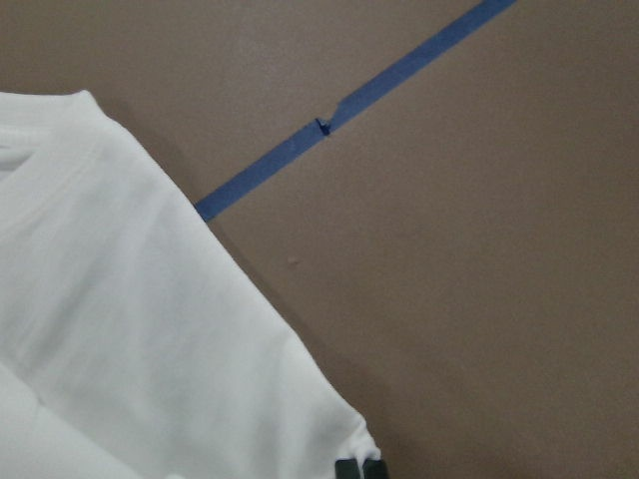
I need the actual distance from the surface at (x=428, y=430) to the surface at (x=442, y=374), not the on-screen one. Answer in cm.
1.9 cm
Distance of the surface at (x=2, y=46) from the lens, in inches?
9.0 in
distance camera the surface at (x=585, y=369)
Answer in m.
0.162 m
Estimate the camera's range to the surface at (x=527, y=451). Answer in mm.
154 mm
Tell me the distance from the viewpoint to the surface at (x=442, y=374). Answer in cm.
16.3 cm
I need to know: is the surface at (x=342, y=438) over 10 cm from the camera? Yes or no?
Yes
